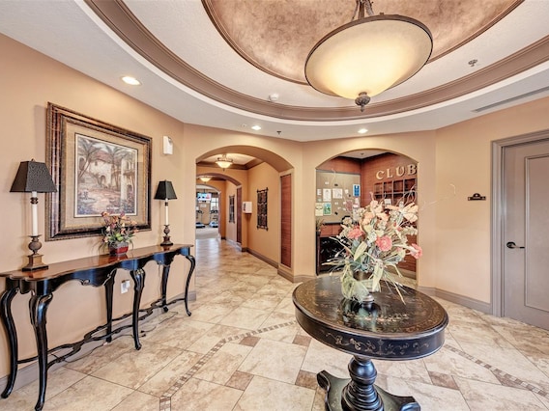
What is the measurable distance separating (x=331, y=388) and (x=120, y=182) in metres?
2.98

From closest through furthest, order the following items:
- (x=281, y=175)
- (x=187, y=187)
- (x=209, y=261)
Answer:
(x=187, y=187), (x=281, y=175), (x=209, y=261)

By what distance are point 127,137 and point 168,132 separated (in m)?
0.69

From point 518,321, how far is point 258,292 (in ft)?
12.1

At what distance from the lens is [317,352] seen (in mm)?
2442

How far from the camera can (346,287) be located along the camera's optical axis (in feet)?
5.38

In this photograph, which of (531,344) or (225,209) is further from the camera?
(225,209)

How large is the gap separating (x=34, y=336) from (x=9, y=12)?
2.54 meters

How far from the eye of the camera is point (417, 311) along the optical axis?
1522 mm

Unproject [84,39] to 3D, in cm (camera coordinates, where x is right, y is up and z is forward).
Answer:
(-151, 133, 196)

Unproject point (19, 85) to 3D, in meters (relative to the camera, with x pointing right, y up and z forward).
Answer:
(-2.09, 0.99, 2.05)

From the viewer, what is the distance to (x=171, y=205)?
361cm

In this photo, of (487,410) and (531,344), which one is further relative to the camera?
(531,344)

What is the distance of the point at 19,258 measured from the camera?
6.74 feet

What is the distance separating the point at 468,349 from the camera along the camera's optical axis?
2422 mm

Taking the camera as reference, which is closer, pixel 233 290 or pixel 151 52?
pixel 151 52

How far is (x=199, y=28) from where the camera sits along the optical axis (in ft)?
6.77

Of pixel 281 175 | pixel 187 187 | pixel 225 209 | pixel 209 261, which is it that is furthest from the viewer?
pixel 225 209

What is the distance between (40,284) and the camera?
1.84 m

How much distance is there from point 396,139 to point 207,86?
3.19 meters

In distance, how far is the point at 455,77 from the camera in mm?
2689

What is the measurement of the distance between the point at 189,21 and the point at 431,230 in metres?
4.30

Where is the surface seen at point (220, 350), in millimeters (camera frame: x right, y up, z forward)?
(-554, -1522, 2506)
